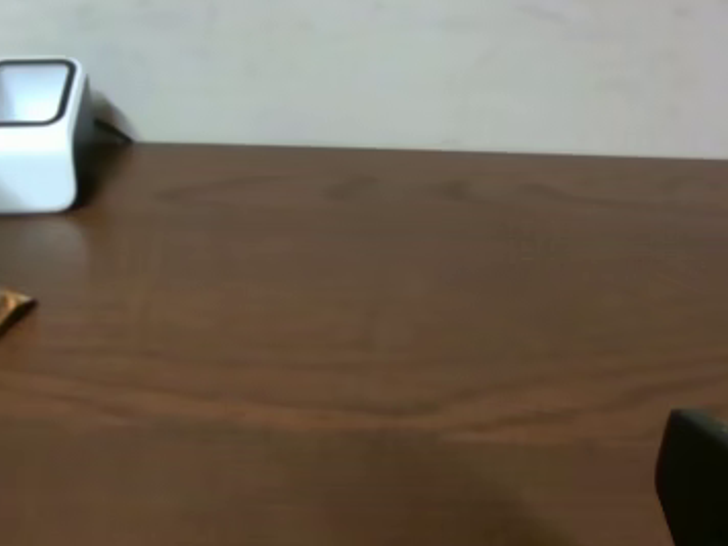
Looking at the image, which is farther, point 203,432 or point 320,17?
point 320,17

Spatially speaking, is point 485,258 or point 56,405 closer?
point 56,405

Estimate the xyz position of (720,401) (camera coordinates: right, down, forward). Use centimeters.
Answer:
(18.1, 6.5, 35.8)

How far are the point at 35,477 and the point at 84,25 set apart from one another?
40.4 cm

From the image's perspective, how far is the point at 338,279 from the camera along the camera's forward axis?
428mm

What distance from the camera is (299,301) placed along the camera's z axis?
40.6cm

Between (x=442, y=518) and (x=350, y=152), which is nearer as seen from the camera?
(x=442, y=518)

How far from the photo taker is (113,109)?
22.77 inches

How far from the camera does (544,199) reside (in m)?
0.539

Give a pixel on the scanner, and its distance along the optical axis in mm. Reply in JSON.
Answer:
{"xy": [25, 131], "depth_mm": 445}

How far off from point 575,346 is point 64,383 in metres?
0.279

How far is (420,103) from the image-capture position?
586 millimetres

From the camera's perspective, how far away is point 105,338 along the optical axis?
0.365m

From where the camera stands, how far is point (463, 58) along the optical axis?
0.565 meters

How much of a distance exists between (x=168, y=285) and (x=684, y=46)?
46.3 cm

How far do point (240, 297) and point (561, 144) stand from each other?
1.156ft

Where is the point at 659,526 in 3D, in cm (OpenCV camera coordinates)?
(12.2, 10.5, 29.1)

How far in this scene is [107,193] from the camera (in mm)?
507
